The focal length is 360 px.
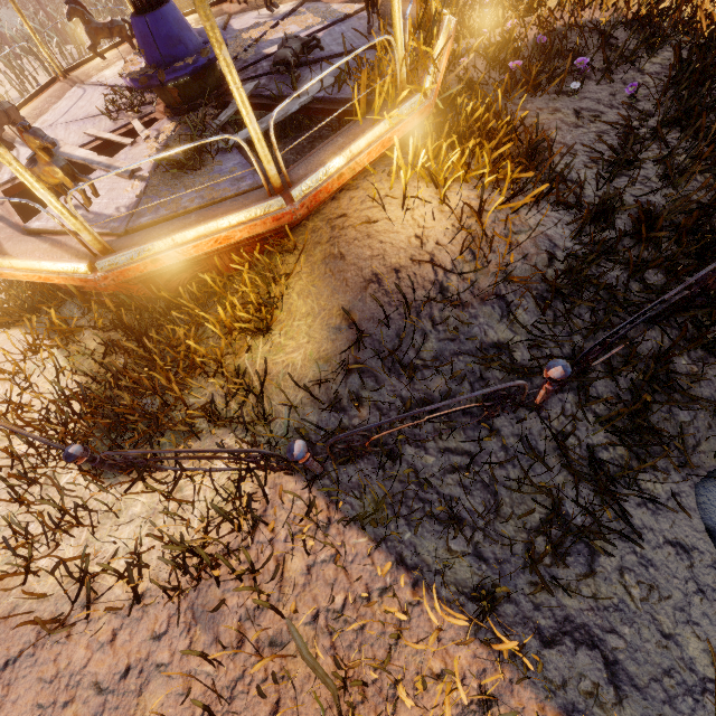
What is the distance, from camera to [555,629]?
255 centimetres

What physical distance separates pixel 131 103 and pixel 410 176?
5.19 meters

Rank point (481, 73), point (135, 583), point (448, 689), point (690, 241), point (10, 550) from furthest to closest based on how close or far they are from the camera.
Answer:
point (481, 73) → point (690, 241) → point (10, 550) → point (135, 583) → point (448, 689)

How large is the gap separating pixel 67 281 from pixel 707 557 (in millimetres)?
6404

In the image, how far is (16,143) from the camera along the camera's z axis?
5969 millimetres

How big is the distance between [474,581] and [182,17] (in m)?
7.55

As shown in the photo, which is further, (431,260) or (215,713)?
(431,260)

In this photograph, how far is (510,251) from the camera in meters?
3.33

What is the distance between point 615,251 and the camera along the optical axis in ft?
11.0

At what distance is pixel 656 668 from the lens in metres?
2.38

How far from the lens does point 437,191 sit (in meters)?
3.88

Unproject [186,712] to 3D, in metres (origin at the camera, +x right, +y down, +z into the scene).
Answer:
(-1.13, 2.34, 2.36)

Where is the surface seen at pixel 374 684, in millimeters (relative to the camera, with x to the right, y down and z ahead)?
(109, 2197, 2412)

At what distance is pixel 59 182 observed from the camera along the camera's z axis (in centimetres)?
392

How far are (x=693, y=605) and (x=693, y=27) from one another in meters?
7.33

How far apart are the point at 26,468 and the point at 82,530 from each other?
2.98 ft

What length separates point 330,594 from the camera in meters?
2.53

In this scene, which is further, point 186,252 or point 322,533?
point 186,252

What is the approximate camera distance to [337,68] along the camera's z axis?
5121mm

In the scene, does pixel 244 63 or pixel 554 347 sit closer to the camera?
pixel 554 347

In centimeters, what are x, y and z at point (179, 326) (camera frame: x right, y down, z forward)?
(-218, -39, 438)

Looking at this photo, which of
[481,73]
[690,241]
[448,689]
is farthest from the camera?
[481,73]

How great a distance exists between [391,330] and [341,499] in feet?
5.19
